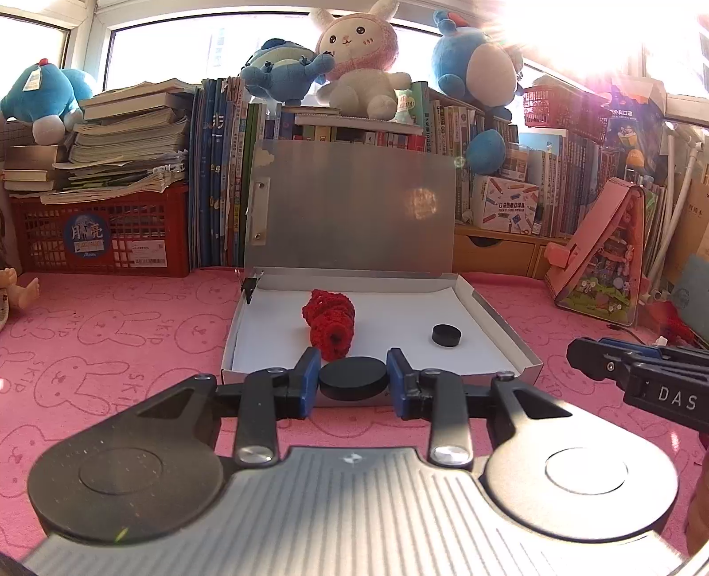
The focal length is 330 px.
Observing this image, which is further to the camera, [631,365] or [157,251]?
[157,251]

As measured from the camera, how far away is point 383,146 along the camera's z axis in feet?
1.577

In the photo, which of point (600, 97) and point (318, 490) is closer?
point (318, 490)

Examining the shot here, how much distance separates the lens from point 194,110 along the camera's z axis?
38.5 cm

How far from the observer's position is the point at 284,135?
461mm

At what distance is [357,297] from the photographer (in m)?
0.449

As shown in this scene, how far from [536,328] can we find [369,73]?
0.495m

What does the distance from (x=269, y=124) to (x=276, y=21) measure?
0.326 metres

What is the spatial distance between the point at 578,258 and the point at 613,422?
1.022 feet

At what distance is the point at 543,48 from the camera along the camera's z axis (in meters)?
0.566

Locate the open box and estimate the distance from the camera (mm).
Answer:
(492, 317), 383 mm

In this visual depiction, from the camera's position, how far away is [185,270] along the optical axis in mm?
456

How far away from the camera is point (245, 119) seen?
427 mm

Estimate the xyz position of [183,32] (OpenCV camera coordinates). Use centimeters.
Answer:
(-37.5, -54.1, 50.4)

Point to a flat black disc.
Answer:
(353, 377)

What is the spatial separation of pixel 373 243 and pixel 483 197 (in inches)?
8.83

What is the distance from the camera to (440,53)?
19.62 inches

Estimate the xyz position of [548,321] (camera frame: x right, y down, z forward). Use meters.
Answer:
(0.300, 0.065, 0.448)

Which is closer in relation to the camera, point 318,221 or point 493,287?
point 318,221
